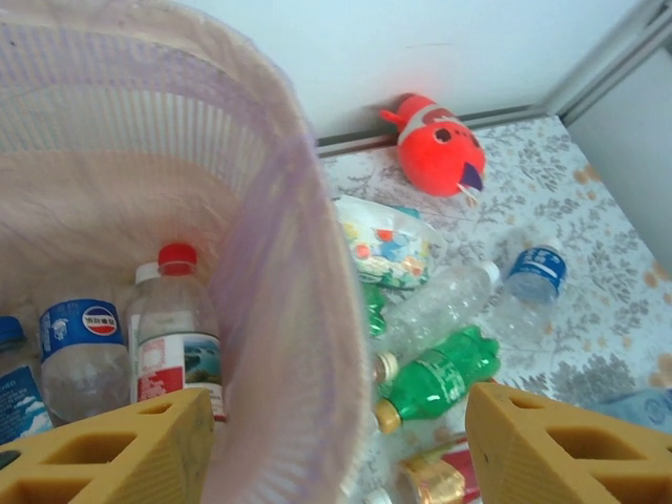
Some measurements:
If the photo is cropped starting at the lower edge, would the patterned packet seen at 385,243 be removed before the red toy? Yes
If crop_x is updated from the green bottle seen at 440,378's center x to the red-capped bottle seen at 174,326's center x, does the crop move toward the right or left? Left
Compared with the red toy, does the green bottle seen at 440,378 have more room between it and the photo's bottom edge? No
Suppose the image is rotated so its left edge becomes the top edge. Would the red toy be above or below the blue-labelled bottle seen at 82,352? Below
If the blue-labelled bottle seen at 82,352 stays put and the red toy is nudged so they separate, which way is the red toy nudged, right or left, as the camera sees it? Right
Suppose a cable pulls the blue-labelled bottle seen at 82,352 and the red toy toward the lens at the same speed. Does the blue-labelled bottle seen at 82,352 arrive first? Yes
